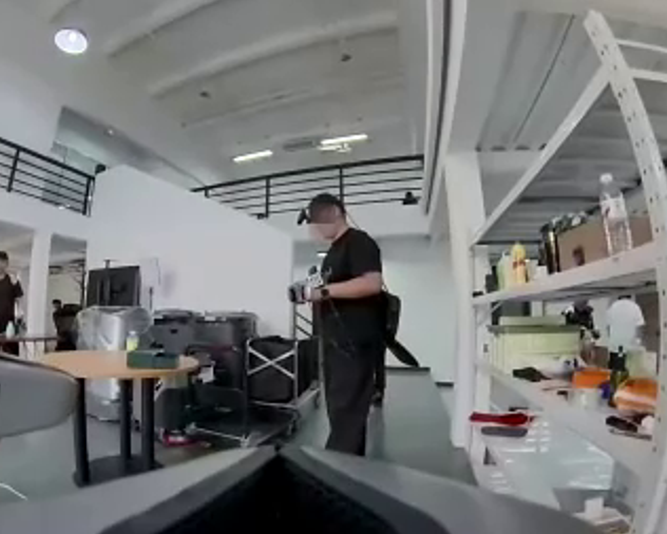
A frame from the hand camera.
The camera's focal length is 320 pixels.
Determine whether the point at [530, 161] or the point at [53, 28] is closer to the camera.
point at [530, 161]
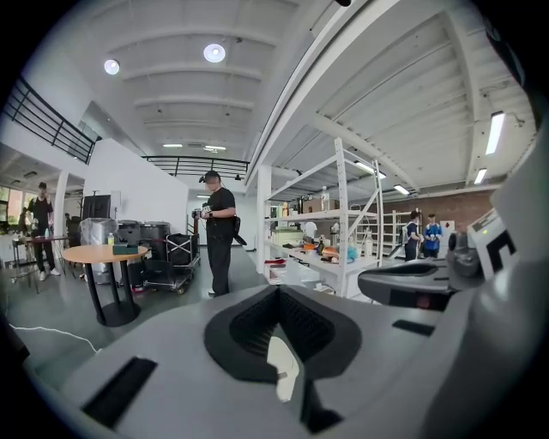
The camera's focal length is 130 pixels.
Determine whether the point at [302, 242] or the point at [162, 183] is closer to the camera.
point at [302, 242]
